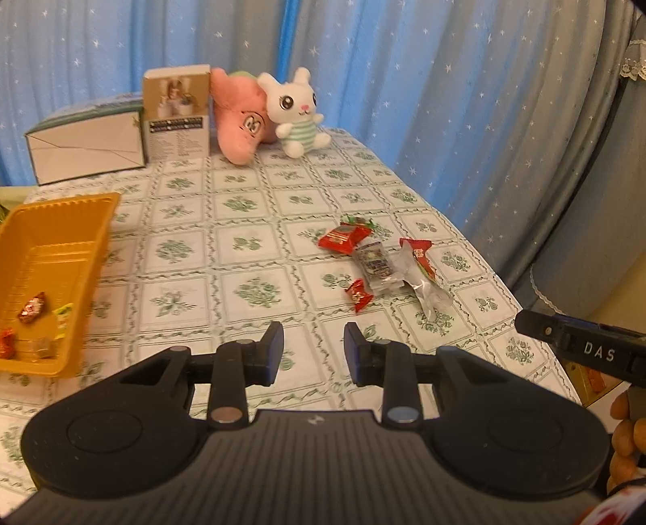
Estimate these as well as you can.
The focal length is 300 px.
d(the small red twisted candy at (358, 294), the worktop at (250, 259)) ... 14.4 cm
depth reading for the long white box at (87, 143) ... 43.1 cm
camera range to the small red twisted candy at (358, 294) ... 34.3 cm
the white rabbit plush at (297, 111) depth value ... 55.0 cm
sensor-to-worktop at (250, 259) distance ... 38.2 cm
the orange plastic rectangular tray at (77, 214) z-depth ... 32.7 cm
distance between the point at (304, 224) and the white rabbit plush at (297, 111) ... 25.9 cm
